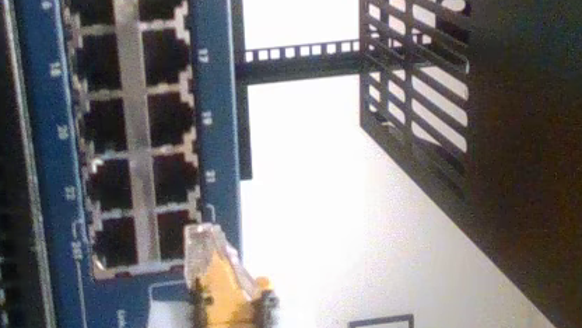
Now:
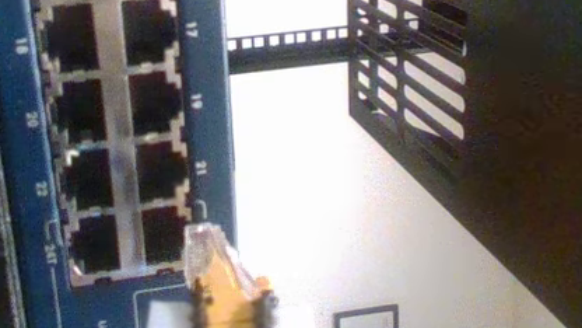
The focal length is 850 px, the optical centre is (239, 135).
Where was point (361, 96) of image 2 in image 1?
[372, 108]
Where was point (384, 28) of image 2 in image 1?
[392, 43]
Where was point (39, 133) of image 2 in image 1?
[69, 144]
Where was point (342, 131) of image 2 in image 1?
[353, 141]
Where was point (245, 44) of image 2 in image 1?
[262, 56]
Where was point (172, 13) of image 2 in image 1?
[186, 41]
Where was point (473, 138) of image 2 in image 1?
[476, 151]
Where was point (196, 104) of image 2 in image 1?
[207, 120]
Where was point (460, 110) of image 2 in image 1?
[464, 124]
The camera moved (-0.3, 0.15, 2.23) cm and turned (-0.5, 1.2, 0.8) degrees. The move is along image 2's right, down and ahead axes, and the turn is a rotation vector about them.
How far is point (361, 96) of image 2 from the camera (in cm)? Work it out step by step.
In image 1: (372, 108)
Lens distortion: small
Without the rotation = (372, 108) rotated by (0.5, -1.2, -0.8) degrees = (353, 99)
Parallax in x = 353 - 361 = -8 px, too small to triangulate
Depth ~ 59.2 cm
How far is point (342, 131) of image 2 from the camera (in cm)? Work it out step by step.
In image 1: (353, 141)
Lens distortion: small
Without the rotation = (353, 141) rotated by (0.5, -1.2, -0.8) degrees = (335, 132)
Parallax in x = 335 - 342 = -7 px, too small to triangulate
Depth ~ 296.8 cm
